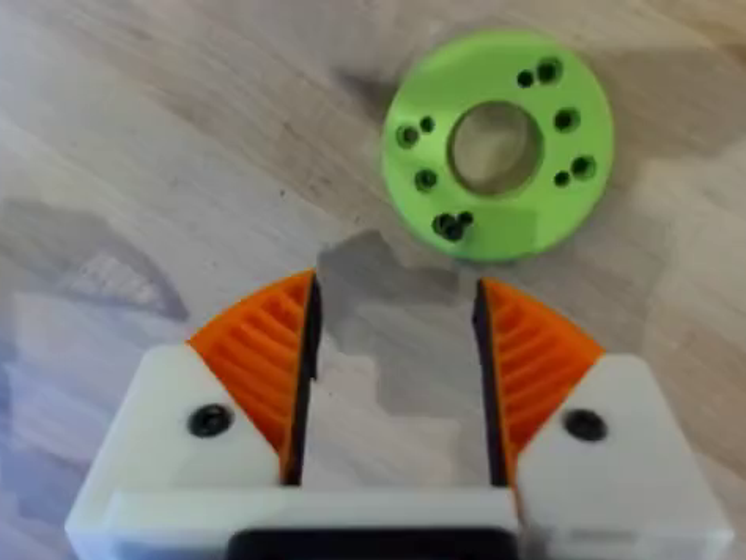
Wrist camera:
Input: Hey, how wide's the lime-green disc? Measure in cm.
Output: 8.9 centimetres.
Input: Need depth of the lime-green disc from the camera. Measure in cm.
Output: 22.0 centimetres.
